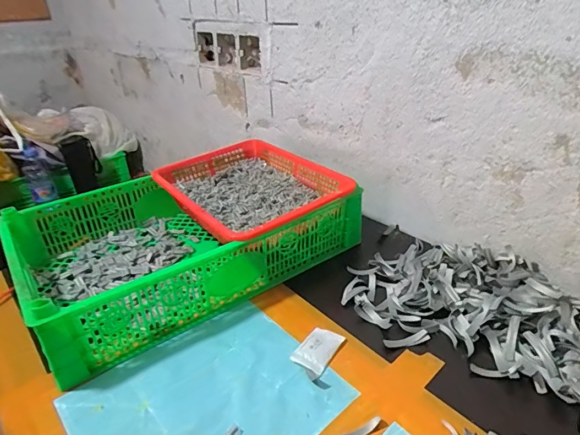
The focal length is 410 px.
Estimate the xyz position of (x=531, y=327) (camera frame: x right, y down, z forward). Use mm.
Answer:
(280, 127, 475)

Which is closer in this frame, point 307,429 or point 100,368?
point 307,429

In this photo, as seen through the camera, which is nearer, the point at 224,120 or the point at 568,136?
the point at 568,136

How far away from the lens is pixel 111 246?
66.4cm

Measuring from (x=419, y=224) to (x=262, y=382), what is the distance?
38.7cm

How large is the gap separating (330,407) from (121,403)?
0.718 ft

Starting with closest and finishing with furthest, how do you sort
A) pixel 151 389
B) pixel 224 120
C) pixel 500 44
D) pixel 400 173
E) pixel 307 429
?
pixel 307 429 → pixel 151 389 → pixel 500 44 → pixel 400 173 → pixel 224 120

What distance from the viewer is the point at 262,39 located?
0.825 metres

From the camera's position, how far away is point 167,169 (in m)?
0.735

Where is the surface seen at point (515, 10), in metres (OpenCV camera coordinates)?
(0.264, -0.242, 0.481)

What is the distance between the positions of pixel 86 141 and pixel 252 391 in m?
1.148

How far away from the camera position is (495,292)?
19.95 inches

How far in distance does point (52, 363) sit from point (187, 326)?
155mm

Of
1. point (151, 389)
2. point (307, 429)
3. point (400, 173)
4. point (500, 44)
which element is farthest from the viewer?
point (400, 173)

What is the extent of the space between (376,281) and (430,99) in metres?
0.277

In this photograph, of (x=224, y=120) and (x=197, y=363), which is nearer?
(x=197, y=363)

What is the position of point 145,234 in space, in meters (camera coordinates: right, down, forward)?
(-0.246, 0.028, 0.696)

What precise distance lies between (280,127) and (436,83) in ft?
1.235

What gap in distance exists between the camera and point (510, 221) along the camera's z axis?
1.888ft

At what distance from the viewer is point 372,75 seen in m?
0.662

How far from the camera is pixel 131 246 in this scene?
0.656 metres

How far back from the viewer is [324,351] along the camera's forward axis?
18.85 inches

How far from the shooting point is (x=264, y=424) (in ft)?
1.332
